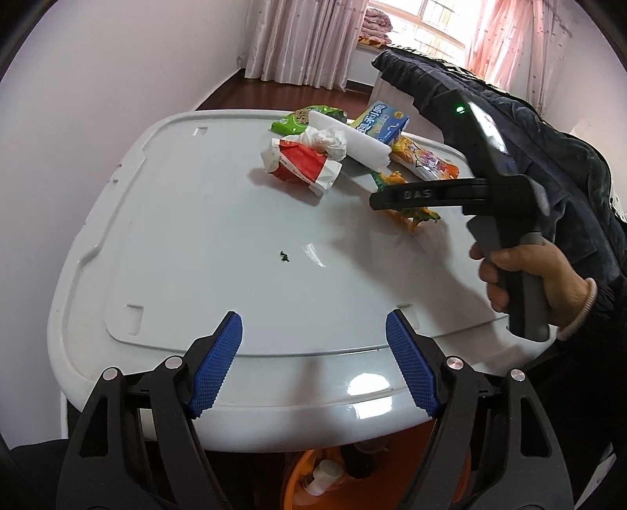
The camera sees the white lid at pixel 196,235 at a depth of 19.6 centimetres.
The camera sees the point at 211,235 at a depth of 19.9 centimetres.
The camera sees the point at 372,418 at a depth of 13.4 centimetres.
The camera sees the point at 277,155 at a depth of 22.5 centimetres.
The camera sees the point at 149,326 at a depth of 14.0 centimetres.
The camera sees the point at 471,106 at a depth of 13.2 centimetres.
